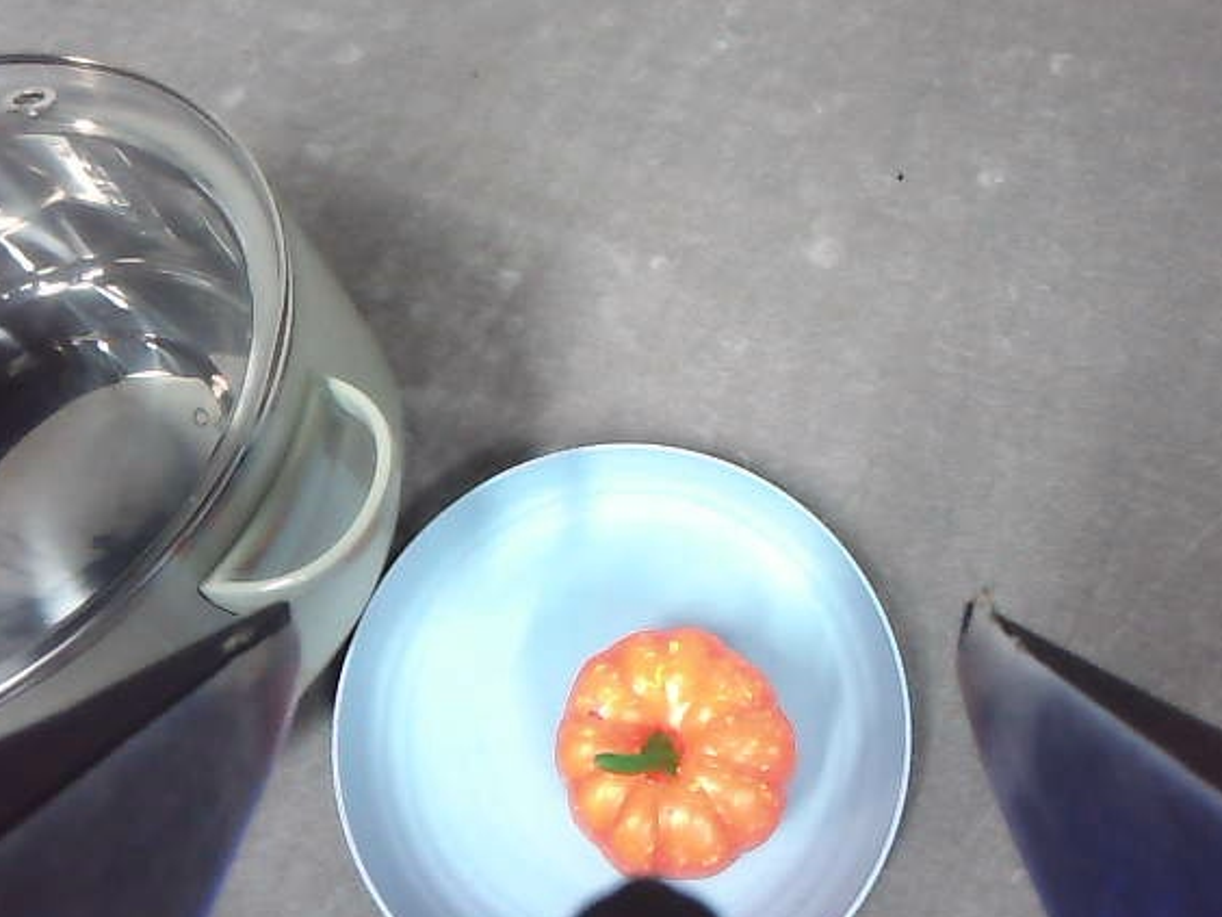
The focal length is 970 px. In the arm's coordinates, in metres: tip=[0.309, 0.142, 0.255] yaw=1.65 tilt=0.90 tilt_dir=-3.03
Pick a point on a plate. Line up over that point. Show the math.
Plate: at (581, 549)
Spot straight below the gripper: (649, 834)
Error right in the image: about -0.028 m
Error up in the image: about 0.112 m
Image right, in the arm's axes = (cos(yaw), sin(yaw)) = (cos(1.65), sin(1.65)) = (-0.079, 0.997)
Image up, in the arm's axes = (-sin(yaw), cos(yaw)) = (-0.997, -0.079)
Move = error right * image right + error up * image up = -0.028 * (-0.079, 0.997) + 0.112 * (-0.997, -0.079) = (-0.109, -0.037) m
New position = tip + move = (0.309, 0.142) + (-0.109, -0.037) = (0.200, 0.105) m
Distance to move = sqrt((-0.109)^2 + (-0.037)^2) = 0.115 m
Already lined up (within 0.02 m)? 0.115 >= 0.02, so no
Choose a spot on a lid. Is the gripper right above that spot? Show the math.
Lid: at (105, 295)
Spot straight below the gripper: (649, 834)
Error right in the image: about -0.212 m
Error up in the image: about 0.193 m
Image right, in the arm's axes = (cos(yaw), sin(yaw)) = (cos(1.65), sin(1.65)) = (-0.079, 0.997)
Image up, in the arm's axes = (-sin(yaw), cos(yaw)) = (-0.997, -0.079)
Move = error right * image right + error up * image up = -0.212 * (-0.079, 0.997) + 0.193 * (-0.997, -0.079) = (-0.176, -0.227) m
New position = tip + move = (0.309, 0.142) + (-0.176, -0.227) = (0.133, -0.085) m
Distance to move = sqrt((-0.176)^2 + (-0.227)^2) = 0.287 m
Lined up (within 0.02 m)? 0.287 >= 0.02, so no
